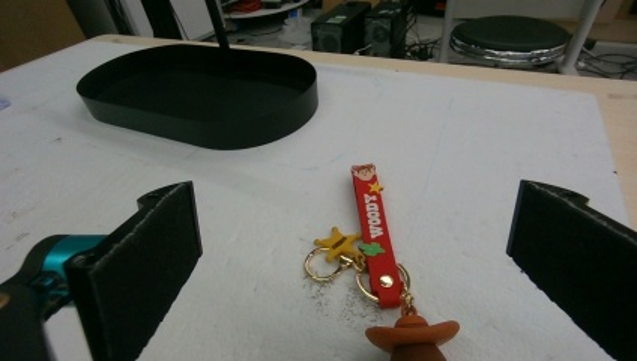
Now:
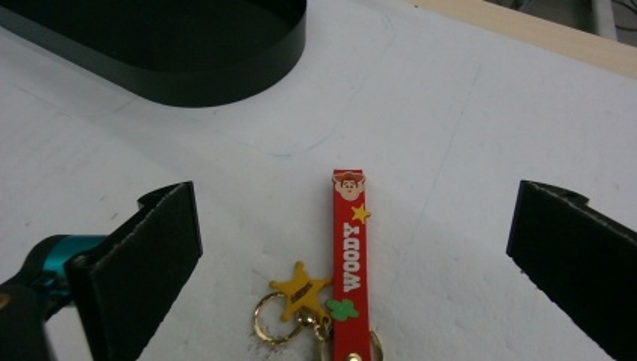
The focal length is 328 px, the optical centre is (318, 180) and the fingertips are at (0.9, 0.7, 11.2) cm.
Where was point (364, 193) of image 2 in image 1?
[376, 175]
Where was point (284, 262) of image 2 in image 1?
[323, 230]
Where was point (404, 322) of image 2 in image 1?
[423, 256]
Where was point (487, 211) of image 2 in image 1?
[476, 181]
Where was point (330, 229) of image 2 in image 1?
[355, 203]
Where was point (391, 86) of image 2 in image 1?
[386, 118]
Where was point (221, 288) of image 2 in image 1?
[277, 251]
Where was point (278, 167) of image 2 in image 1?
[310, 175]
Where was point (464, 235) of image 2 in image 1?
[460, 198]
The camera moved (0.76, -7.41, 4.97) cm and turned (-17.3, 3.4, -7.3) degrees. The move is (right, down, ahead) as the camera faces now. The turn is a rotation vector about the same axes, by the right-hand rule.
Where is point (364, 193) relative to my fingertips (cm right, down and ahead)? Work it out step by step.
Match in image 1: (376, 175)
Lens distortion: small
With the camera's turn undone = (376, 175) rotated by (17.3, -3.4, 7.3) degrees = (365, 80)
Parallax in y = 80 - 193 = -113 px
Pixels from centre = 80 - 180 = -100 px
Depth = (focal length * move down - pixels from centre * move ahead) / parallax = (328 * (-7.41) - (-100) * 4.97) / (-113) = (-2430.48 - (-497)) / (-113) = -1933.48 / (-113) = 17.1 cm
Right of the camera = (x - centre x) * depth / focal length = (364 - 318) * 17.1 / 328 = 2.4 cm
Down from the camera = (y - centre y) * depth / focal length = (193 - 180) * 17.1 / 328 = 0.7 cm
Offset = (right, down, depth) - fingertips = (2.4, 0.7, 17.1) - (0.9, 0.7, 11.2) = (1.5, 0.0, 5.9) cm
Is that point where the fingertips would close? no
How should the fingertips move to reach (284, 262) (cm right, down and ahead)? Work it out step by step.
Match in image 1: (323, 230)
Lens distortion: small
With the camera's turn undone = (323, 230) rotated by (17.3, -3.4, 7.3) degrees = (303, 129)
Parallax in y = 129 - 262 = -133 px
Pixels from centre = 129 - 180 = -51 px
Depth = (focal length * move down - pixels from centre * move ahead) / parallax = (328 * (-7.41) - (-51) * 4.97) / (-133) = (-2430.48 - (-253.47)) / (-133) = -2177.01 / (-133) = 16.4 cm
Right of the camera = (x - centre x) * depth / focal length = (284 - 318) * 16.4 / 328 = -1.7 cm
Down from the camera = (y - centre y) * depth / focal length = (262 - 180) * 16.4 / 328 = 4.1 cm
Offset = (right, down, depth) - fingertips = (-1.7, 4.1, 16.4) - (0.9, 0.7, 11.2) = (-2.6, 3.4, 5.2) cm
Is that point where the fingertips would close? no
